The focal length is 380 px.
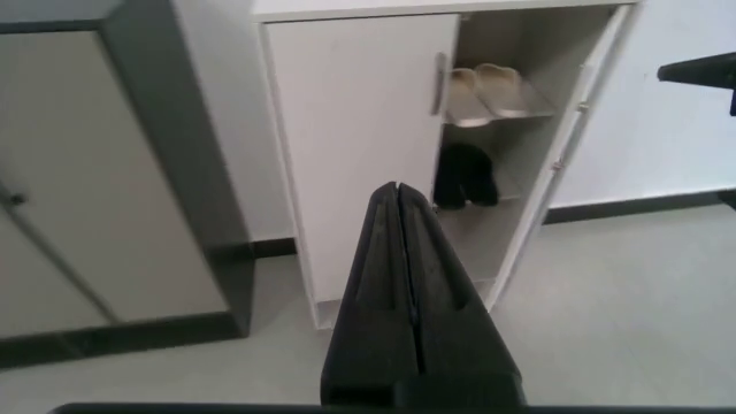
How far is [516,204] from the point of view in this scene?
3.009 ft

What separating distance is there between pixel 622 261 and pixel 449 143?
0.77 metres

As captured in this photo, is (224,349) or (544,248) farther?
(544,248)

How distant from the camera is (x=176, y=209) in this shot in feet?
2.25

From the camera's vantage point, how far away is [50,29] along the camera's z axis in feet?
1.51

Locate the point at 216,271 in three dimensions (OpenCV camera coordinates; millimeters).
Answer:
(-336, 134, 837)

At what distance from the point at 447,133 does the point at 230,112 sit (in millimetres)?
545

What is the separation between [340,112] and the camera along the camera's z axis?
1.949 ft

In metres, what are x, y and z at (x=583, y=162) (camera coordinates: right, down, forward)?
(0.716, -0.163, 1.233)

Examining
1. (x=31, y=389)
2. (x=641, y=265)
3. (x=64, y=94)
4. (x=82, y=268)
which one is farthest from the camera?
(x=641, y=265)

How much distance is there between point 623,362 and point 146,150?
1248 millimetres

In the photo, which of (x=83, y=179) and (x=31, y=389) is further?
(x=31, y=389)

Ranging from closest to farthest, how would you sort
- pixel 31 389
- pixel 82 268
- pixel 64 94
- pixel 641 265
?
pixel 64 94 → pixel 82 268 → pixel 31 389 → pixel 641 265

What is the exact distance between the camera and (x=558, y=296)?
1.15m

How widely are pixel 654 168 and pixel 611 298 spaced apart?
506 mm

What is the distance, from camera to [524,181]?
0.87 metres

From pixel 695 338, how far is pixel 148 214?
145.2 cm

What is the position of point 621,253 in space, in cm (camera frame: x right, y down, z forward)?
(86.0, 14.1, 125.8)

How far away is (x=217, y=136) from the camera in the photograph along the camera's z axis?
0.93 m

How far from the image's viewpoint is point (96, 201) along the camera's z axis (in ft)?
2.12

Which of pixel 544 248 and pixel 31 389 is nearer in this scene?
pixel 31 389

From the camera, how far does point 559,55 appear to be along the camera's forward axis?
0.71 metres

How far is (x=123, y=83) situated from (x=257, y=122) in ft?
1.33
